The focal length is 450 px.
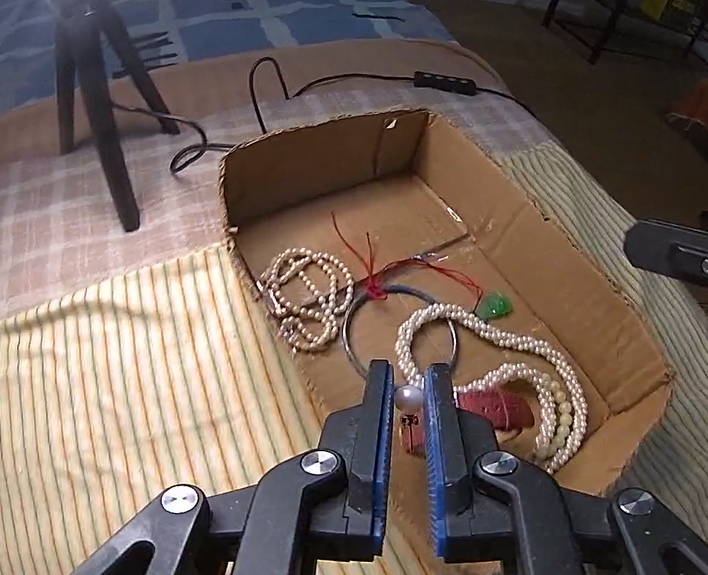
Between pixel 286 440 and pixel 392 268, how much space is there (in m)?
0.131

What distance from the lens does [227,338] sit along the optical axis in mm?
258

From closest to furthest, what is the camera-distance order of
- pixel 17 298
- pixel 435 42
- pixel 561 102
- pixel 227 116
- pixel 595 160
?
1. pixel 17 298
2. pixel 227 116
3. pixel 435 42
4. pixel 595 160
5. pixel 561 102

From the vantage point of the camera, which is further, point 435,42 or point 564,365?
point 435,42

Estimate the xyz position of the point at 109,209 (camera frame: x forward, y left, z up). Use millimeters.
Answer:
(304, 188, 56)

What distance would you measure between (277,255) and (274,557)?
0.787ft

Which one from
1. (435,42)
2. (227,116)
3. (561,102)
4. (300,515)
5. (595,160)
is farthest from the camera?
(561,102)

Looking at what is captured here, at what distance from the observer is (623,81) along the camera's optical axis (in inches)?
55.01

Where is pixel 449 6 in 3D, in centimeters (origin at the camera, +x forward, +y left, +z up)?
(152.8, -36.1, 113.3)

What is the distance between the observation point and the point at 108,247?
285 millimetres

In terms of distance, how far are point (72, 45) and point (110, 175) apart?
9.8 cm

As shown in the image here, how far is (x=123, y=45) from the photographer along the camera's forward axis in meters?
0.265

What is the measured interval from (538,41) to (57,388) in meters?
1.832

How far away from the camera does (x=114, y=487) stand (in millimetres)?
199

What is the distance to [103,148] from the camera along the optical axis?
0.268 metres

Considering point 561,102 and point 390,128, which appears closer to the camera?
point 390,128

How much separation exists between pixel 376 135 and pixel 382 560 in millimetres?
272

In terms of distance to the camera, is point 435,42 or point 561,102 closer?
point 435,42

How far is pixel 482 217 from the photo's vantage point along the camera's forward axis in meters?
0.308

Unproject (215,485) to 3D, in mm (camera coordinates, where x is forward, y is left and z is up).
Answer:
(210, 73, -103)

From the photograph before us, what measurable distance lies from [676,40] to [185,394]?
10.398 feet

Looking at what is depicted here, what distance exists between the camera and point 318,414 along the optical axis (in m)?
0.236

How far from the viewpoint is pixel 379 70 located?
0.459m
